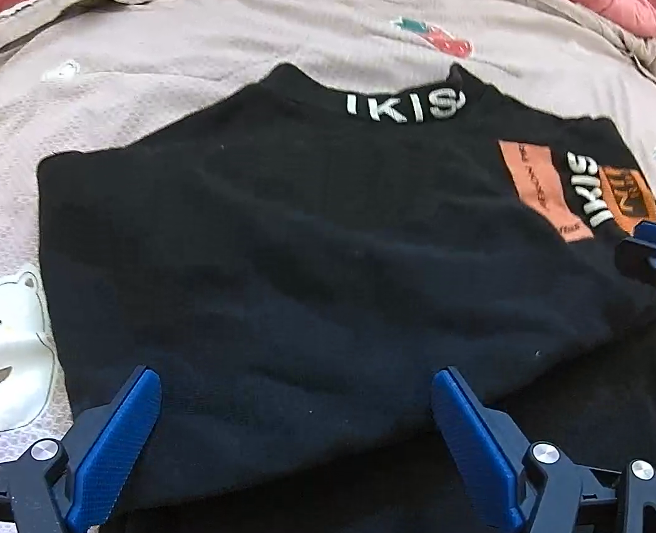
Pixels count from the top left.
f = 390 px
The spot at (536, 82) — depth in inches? About 11.2 inches
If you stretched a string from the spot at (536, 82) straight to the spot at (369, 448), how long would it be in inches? About 13.1 inches
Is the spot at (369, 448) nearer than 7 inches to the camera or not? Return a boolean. True
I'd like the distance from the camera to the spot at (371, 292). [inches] About 5.1 inches
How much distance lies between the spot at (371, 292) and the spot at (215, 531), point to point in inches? About 3.7 inches
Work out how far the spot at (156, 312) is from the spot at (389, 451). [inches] About 3.5 inches
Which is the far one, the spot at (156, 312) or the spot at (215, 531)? The spot at (156, 312)
